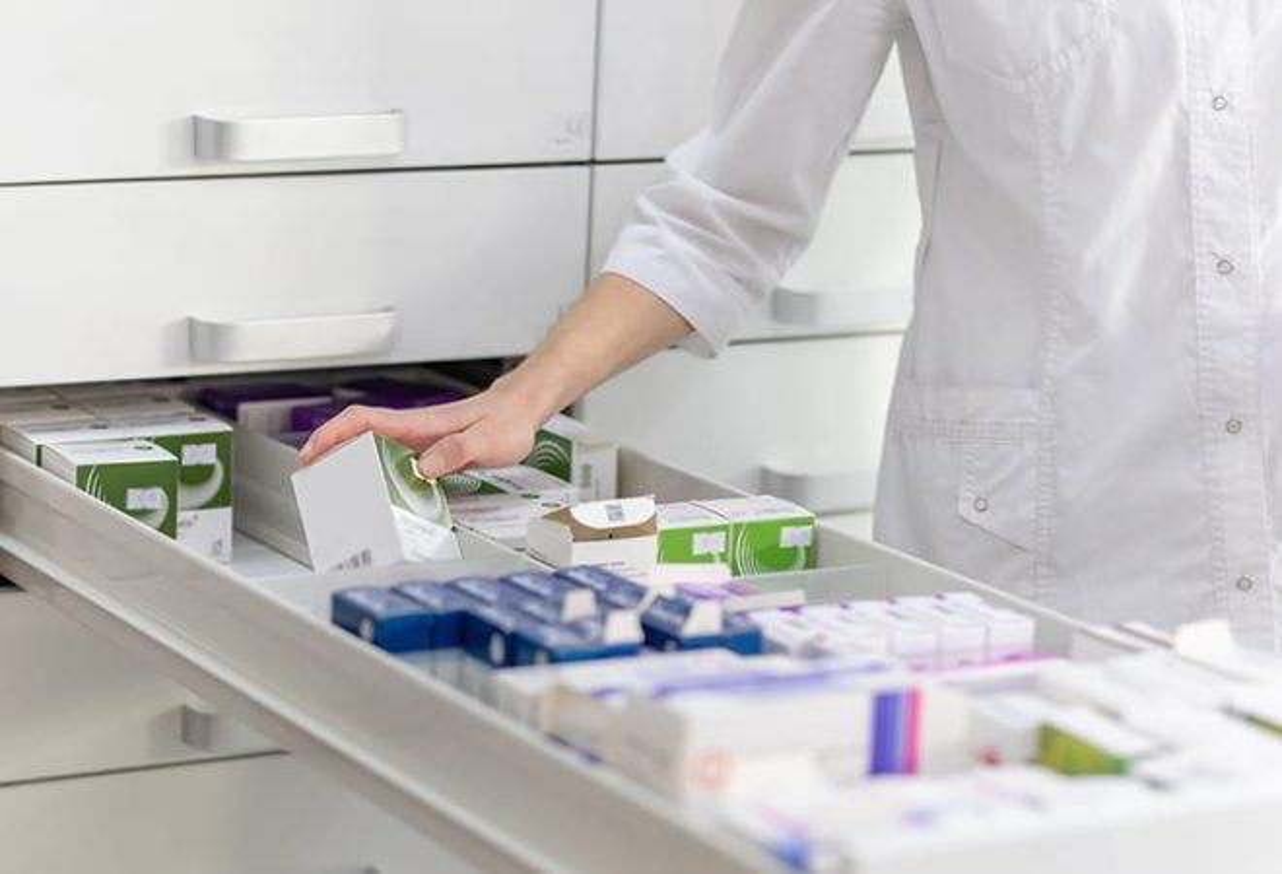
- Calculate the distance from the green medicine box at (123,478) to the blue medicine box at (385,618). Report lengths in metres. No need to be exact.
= 0.4
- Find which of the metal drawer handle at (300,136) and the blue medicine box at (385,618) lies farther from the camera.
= metal drawer handle
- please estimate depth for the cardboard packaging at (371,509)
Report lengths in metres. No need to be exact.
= 2.3
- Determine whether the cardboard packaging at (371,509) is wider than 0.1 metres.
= No.
